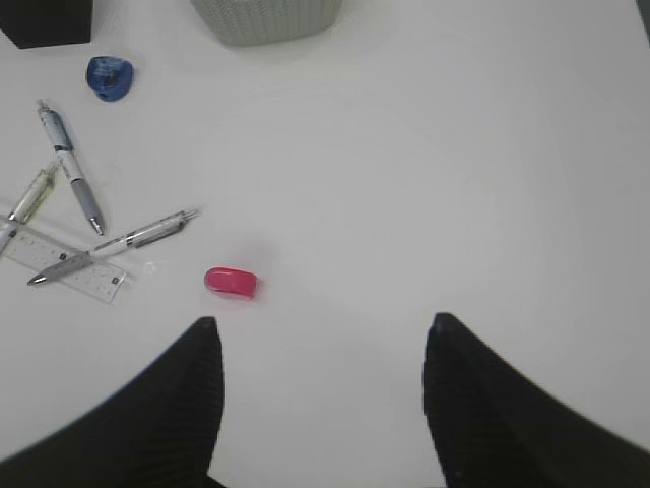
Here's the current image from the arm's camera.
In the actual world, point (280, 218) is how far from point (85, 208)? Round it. 0.17 m
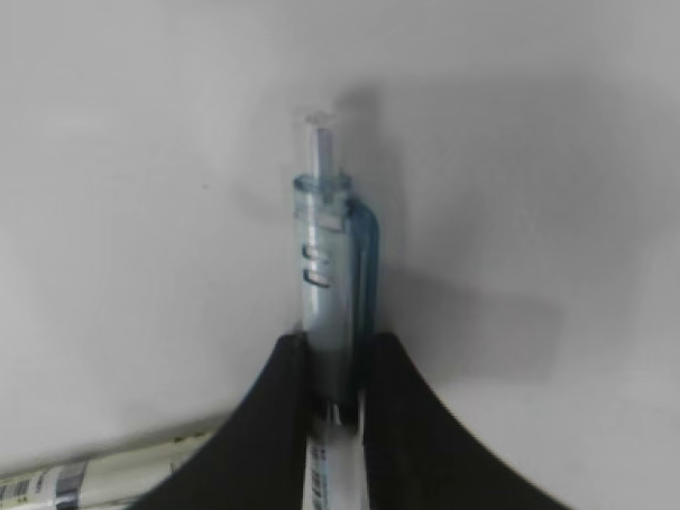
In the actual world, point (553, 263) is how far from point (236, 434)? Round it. 0.07 m
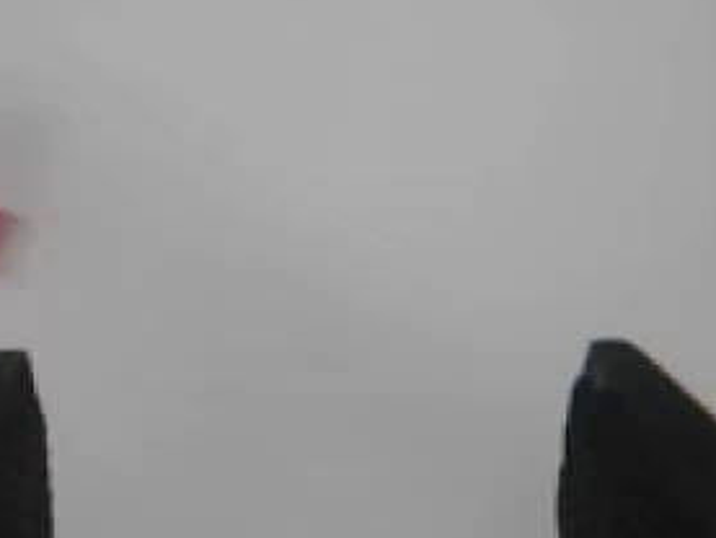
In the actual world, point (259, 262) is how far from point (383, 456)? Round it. 0.07 m
